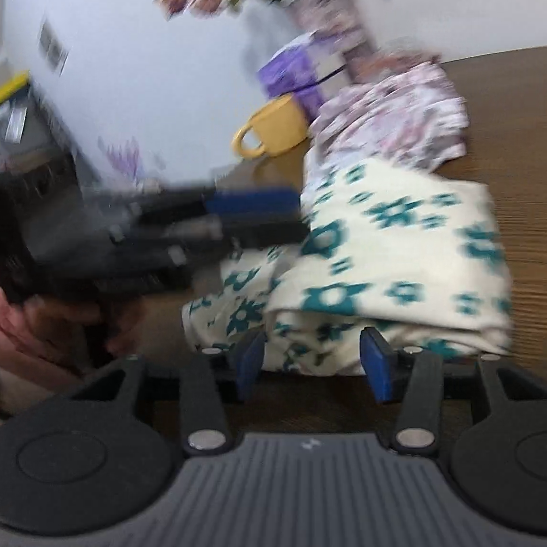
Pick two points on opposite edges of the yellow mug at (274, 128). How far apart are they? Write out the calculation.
True size ≈ 14.1 cm
Opposite edges: (236, 153), (302, 111)
Apparent size = sqrt((302 - 236)^2 + (153 - 111)^2) = 78 px
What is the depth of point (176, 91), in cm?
119.7
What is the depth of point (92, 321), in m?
0.20
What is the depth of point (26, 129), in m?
1.87
